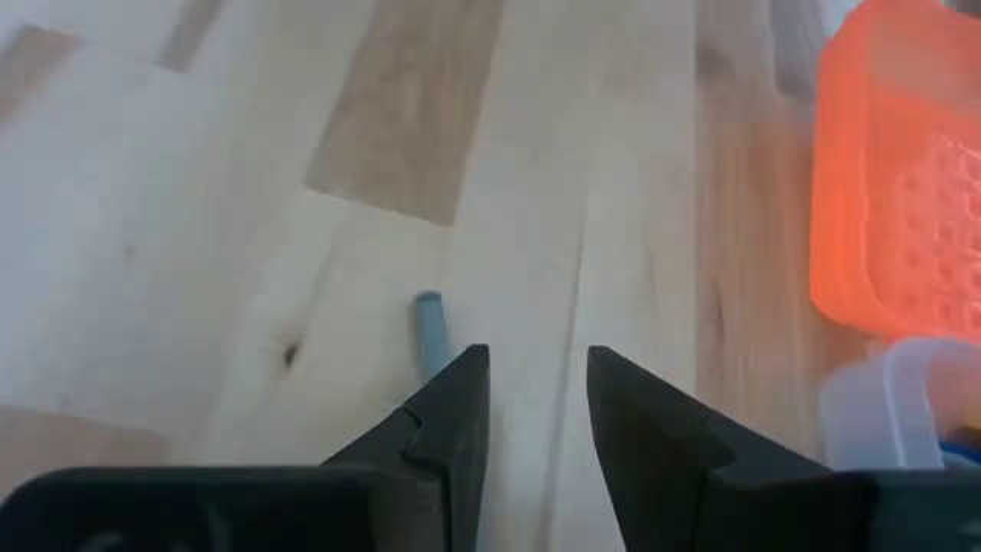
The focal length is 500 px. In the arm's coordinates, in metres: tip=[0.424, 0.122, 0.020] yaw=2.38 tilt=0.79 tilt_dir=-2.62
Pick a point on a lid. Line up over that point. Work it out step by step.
Lid: pixel (898, 169)
Going straight down, the gripper lands at: (495, 390)
Error right in the picture ≈ 0.175 m
Error up in the picture ≈ 0.099 m
Picture right, in the arm's axes = (cos(yaw), sin(yaw)) = (cos(2.38), sin(2.38)) = (-0.724, 0.690)
Picture up, in the arm's axes = (-sin(yaw), cos(yaw)) = (-0.690, -0.724)
Move = error right × picture right + error up × picture up = 0.175 × (-0.724, 0.690) + 0.099 × (-0.690, -0.724) = (-0.195, 0.049) m
New position = tip + move = (0.424, 0.122) + (-0.195, 0.049) = (0.229, 0.171) m
Length of the move = √((-0.195)² + 0.049²) = 0.201 m
Lined up before moving (within 0.02 m)? 0.201 ≥ 0.02, so no
